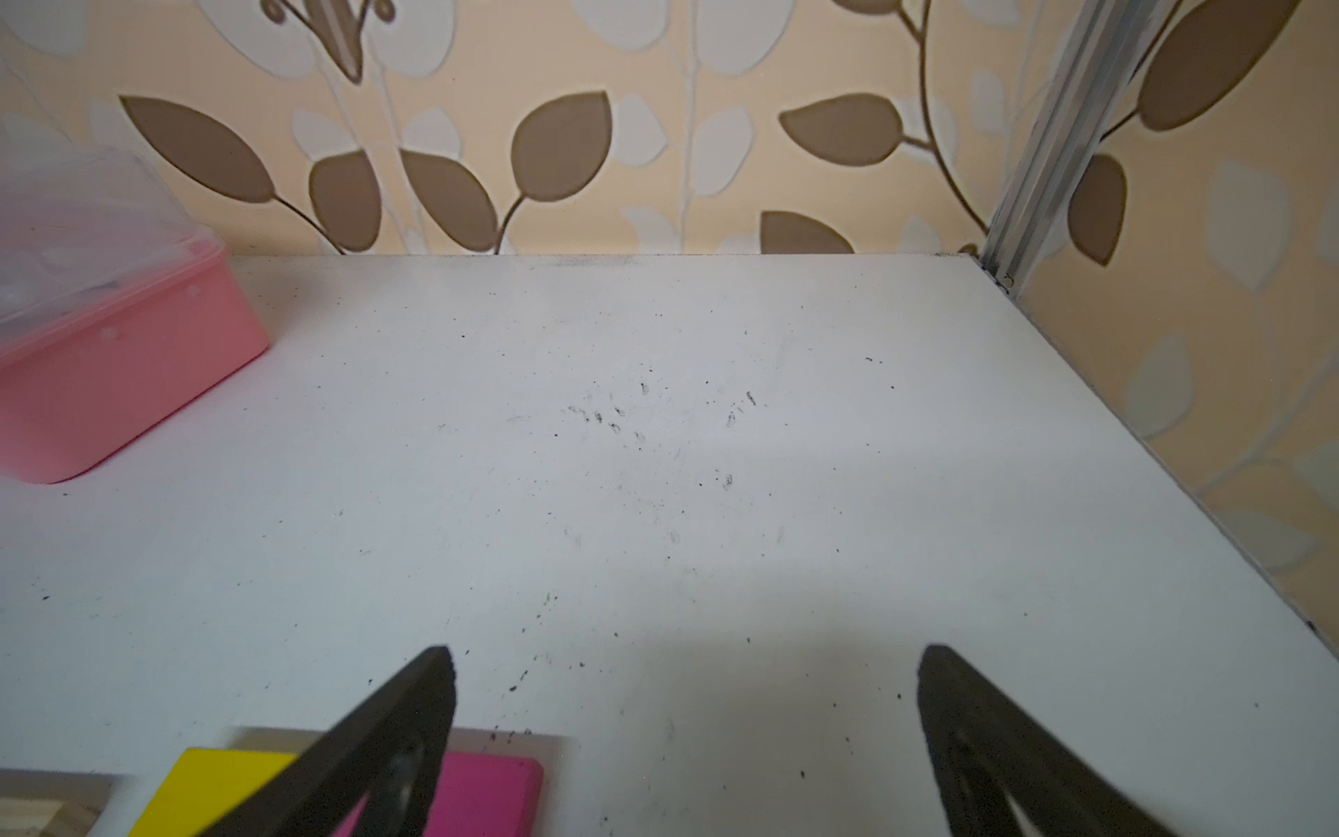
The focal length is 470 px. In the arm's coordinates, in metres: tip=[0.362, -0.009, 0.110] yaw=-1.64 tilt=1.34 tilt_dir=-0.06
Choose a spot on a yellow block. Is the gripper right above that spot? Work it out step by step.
Yellow block: at (210, 787)
Where the gripper would land: (685, 816)
Offset right in the image ~ -0.158 m
Offset up in the image ~ 0.003 m
Image right, in the arm's axes = (cos(yaw), sin(yaw)) = (cos(-1.64), sin(-1.64)) = (-0.069, -0.998)
Image up, in the arm's axes = (-sin(yaw), cos(yaw)) = (0.998, -0.069)
Move = offset right * image right + offset up * image up = -0.158 * (-0.069, -0.998) + 0.003 * (0.998, -0.069) = (0.014, 0.157) m
Goal = tip + move = (0.362, -0.009) + (0.014, 0.157) = (0.376, 0.148) m
Distance to move = sqrt(0.014**2 + 0.157**2) = 0.158 m
Lined up (within 0.02 m)? 0.158 >= 0.02, so no
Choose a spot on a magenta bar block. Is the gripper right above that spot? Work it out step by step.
Magenta bar block: at (492, 794)
Where the gripper would land: (685, 816)
Offset right in the image ~ -0.063 m
Offset up in the image ~ 0.002 m
Image right, in the arm's axes = (cos(yaw), sin(yaw)) = (cos(-1.64), sin(-1.64)) = (-0.069, -0.998)
Image up, in the arm's axes = (-sin(yaw), cos(yaw)) = (0.998, -0.069)
Move = offset right * image right + offset up * image up = -0.063 * (-0.069, -0.998) + 0.002 * (0.998, -0.069) = (0.006, 0.063) m
Goal = tip + move = (0.362, -0.009) + (0.006, 0.063) = (0.368, 0.054) m
Distance to move = sqrt(0.006**2 + 0.063**2) = 0.063 m
Lined up (within 0.02 m)? 0.063 >= 0.02, so no
